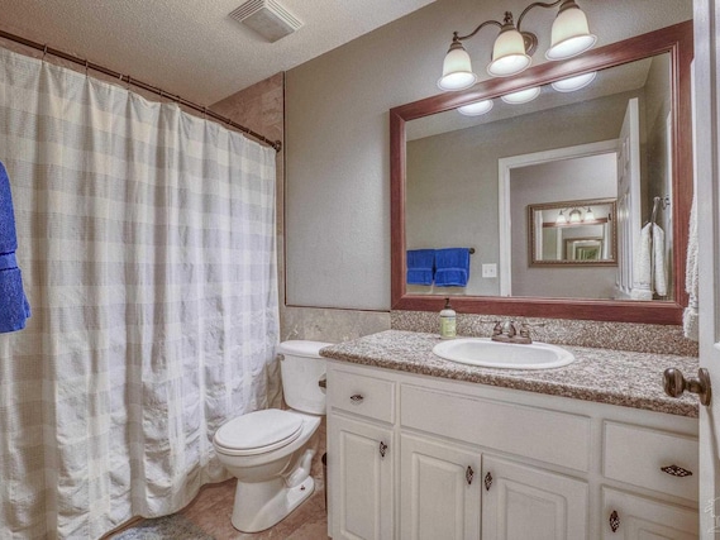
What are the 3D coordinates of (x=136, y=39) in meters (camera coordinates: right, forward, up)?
(-1.21, 1.99, 1.25)

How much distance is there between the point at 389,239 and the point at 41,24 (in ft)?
6.74

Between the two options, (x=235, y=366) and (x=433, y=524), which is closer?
(x=433, y=524)

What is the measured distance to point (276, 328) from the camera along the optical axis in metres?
2.25

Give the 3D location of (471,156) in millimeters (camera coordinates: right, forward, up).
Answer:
(515, 1633, 523)

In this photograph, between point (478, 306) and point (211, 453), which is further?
point (211, 453)

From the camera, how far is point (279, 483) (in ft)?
5.56

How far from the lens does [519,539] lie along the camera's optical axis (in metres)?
1.00

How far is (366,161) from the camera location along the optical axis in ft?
6.30

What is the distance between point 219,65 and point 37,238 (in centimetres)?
145

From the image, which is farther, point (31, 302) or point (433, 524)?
point (31, 302)

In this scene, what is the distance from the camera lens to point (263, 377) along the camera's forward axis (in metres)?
2.16

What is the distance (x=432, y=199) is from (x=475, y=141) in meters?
0.32

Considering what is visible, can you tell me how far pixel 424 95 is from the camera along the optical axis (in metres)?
1.73

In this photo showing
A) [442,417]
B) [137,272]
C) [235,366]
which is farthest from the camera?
[235,366]

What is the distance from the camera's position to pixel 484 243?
1611 mm

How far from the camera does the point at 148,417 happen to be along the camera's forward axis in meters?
1.62

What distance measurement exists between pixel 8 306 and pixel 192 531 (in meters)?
1.21

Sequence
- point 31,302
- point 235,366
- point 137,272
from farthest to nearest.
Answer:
point 235,366
point 137,272
point 31,302

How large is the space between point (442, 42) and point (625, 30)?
2.40ft

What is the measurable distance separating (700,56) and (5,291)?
1767 millimetres

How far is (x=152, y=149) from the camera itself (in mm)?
1675

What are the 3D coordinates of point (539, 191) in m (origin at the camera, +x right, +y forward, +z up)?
(0.76, 1.48, 0.33)
